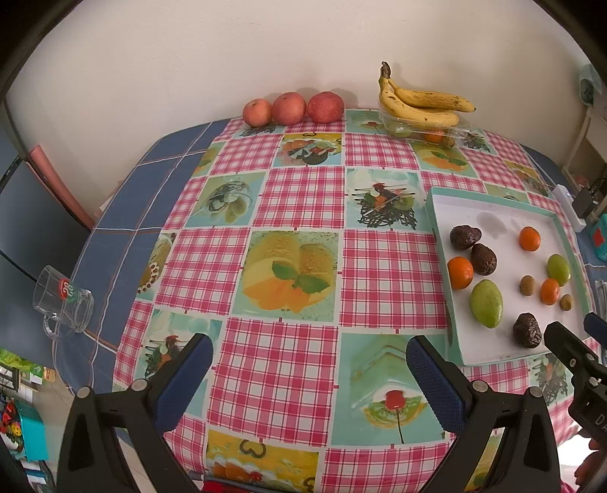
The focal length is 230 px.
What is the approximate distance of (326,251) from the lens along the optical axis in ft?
0.898

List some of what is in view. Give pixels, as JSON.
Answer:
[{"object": "glass mug", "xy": [63, 303]}, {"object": "clear plastic box", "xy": [424, 131]}]

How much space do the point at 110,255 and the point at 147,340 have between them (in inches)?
8.82

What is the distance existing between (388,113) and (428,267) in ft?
0.947

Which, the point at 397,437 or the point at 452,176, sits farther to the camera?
the point at 452,176

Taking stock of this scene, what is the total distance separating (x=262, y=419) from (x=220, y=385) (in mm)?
56

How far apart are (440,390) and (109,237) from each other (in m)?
0.550

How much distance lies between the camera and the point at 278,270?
0.268m

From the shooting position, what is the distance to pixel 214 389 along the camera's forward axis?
0.204m

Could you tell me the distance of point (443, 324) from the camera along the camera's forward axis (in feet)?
0.700

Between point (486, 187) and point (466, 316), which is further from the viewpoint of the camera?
point (486, 187)

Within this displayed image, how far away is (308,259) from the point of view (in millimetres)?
271

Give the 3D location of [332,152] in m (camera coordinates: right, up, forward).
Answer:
(0.043, 0.194, 0.361)

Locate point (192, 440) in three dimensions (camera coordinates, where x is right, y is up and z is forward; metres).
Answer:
(-0.121, -0.184, 0.173)

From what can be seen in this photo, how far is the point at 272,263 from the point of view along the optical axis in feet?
0.899

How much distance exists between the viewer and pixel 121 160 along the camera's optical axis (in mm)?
612

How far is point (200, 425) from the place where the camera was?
182 mm

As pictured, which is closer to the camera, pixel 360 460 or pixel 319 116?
pixel 360 460
